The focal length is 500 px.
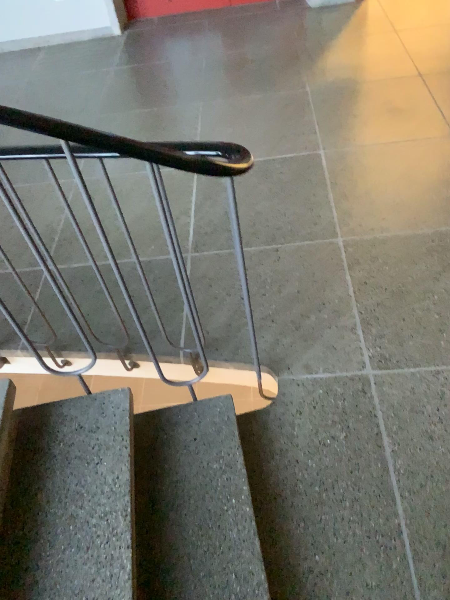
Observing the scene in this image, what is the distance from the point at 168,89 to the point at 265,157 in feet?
3.78

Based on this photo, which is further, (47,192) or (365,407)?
(47,192)

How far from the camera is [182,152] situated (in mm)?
996

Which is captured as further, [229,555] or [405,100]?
[405,100]

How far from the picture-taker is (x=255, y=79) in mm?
3387

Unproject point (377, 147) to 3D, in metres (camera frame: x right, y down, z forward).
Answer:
(0.82, -0.78, 2.65)

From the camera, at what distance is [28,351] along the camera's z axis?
6.78 feet

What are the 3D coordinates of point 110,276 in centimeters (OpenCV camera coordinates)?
(-49, -7, 214)

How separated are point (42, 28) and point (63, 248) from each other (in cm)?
283

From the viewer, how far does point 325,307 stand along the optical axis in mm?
1966

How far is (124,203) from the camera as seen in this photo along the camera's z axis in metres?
2.53

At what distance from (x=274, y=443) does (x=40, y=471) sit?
71 cm

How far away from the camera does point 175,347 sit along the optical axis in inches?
77.6

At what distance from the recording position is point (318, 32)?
3.76 metres

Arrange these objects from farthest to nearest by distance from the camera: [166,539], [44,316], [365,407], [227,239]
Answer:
[227,239]
[44,316]
[365,407]
[166,539]

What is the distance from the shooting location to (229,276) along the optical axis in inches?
84.9

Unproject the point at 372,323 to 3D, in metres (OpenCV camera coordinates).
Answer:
(0.56, 0.11, 1.88)

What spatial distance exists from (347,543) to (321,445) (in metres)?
0.29

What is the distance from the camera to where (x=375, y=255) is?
2.12 m

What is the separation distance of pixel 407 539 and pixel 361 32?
348cm

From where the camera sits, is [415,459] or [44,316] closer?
[415,459]

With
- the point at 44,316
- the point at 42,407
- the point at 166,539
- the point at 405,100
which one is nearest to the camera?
the point at 166,539

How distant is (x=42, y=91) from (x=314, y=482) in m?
3.44
